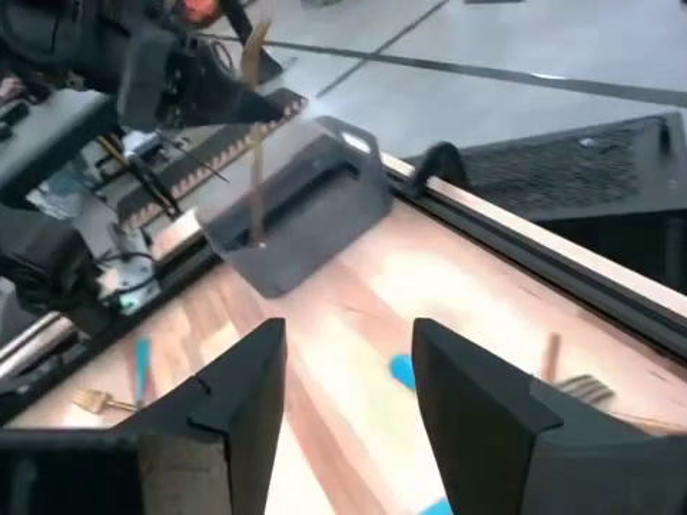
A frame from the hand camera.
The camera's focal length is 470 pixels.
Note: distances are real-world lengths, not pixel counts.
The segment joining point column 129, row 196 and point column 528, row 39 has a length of 2327mm.
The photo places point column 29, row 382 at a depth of 530mm.
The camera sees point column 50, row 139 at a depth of 865mm.
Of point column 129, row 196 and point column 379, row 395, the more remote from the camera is point column 129, row 196.
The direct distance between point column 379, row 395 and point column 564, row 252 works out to 179mm.
